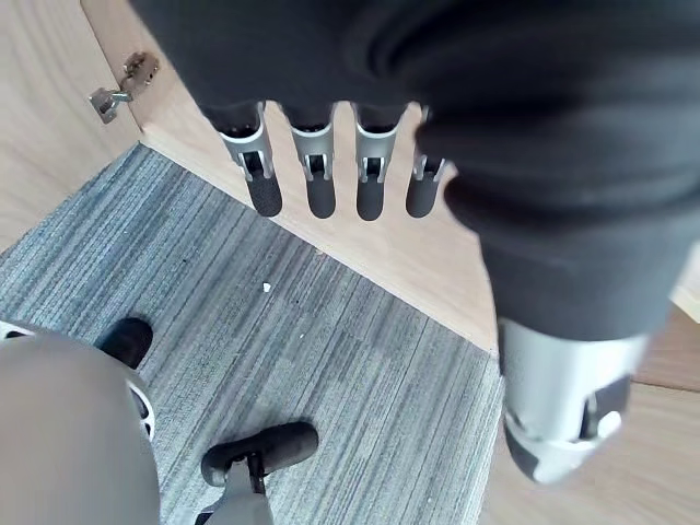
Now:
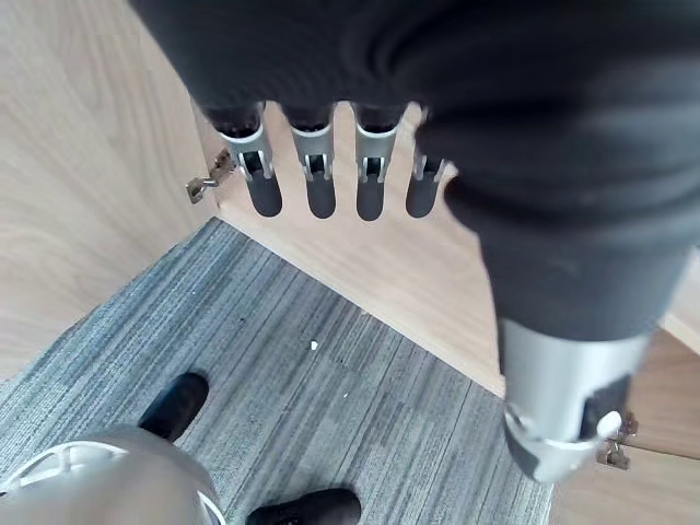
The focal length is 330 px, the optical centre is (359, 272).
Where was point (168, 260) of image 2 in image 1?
[91, 196]
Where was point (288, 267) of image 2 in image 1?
[233, 203]
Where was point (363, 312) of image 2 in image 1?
[319, 252]
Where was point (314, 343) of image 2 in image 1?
[267, 285]
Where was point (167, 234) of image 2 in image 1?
[80, 161]
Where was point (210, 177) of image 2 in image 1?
[120, 89]
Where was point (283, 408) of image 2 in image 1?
[237, 350]
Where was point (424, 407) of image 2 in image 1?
[382, 344]
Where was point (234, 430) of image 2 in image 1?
[184, 373]
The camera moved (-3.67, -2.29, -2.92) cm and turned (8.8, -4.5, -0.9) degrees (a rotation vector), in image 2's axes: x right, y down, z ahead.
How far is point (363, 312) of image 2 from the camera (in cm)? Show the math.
Same point in image 1: (319, 252)
Lens distortion: small
Without the rotation = (319, 252) rotated by (-8.8, 4.5, 0.9) degrees = (345, 302)
Disparity in x = 345 - 363 = -18 px
Pixels from centre = 345 - 359 = -14 px
Depth = (focal length × move right - pixels from centre × move ahead) / disparity = (330 × (-3.67) - (-14) × (-2.92)) / (-18) = (-1211.1 - 40.88) / (-18) = -1251.98 / (-18) = 69.6 cm
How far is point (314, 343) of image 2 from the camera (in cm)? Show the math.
Same point in image 1: (267, 285)
Lens distortion: small
Without the rotation = (267, 285) rotated by (-8.8, 4.5, 0.9) degrees = (292, 335)
Disparity in x = 292 - 314 = -22 px
Pixels from centre = 292 - 359 = -67 px
Depth = (focal length × move right - pixels from centre × move ahead) / disparity = (330 × (-3.67) - (-67) × (-2.92)) / (-22) = (-1211.1 - 195.64) / (-22) = -1406.74 / (-22) = 63.9 cm
